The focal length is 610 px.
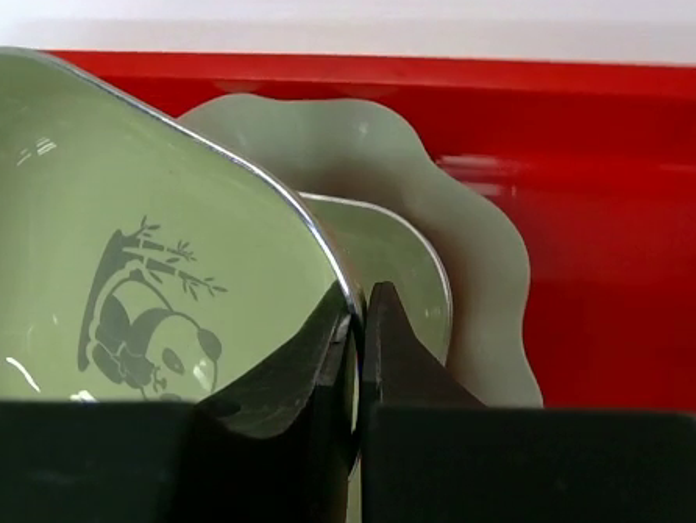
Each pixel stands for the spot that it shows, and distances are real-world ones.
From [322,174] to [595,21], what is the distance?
16.1cm

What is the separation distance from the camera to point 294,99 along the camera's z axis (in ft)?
0.88

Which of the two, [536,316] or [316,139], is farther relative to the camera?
[536,316]

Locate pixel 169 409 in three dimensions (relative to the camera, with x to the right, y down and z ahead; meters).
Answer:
(-0.010, 0.008, 0.035)

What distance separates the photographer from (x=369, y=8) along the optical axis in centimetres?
33.0

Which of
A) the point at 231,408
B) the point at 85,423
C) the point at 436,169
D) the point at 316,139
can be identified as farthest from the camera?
the point at 316,139

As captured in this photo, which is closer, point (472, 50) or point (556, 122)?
point (556, 122)

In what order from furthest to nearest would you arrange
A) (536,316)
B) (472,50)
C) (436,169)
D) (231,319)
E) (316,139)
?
(472,50) > (536,316) > (316,139) > (436,169) > (231,319)

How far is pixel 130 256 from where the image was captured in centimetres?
18.7

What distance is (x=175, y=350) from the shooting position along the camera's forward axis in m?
0.19

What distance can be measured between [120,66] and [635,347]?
269 mm

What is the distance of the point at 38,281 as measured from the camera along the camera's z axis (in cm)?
19.7

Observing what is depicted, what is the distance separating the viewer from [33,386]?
0.660 feet

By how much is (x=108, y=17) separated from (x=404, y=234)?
0.26 m

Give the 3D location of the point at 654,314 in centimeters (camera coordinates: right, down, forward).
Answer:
(14.0, 2.4, 27.2)

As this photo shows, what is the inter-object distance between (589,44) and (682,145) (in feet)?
0.25

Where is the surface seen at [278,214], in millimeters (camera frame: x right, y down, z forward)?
(-19, -13, 173)

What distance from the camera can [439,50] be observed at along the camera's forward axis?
0.32m

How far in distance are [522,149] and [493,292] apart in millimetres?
87

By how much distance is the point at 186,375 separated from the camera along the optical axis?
18.6cm

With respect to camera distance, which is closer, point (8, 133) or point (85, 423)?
point (85, 423)

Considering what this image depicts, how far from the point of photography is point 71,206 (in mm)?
189

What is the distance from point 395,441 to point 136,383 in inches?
6.83
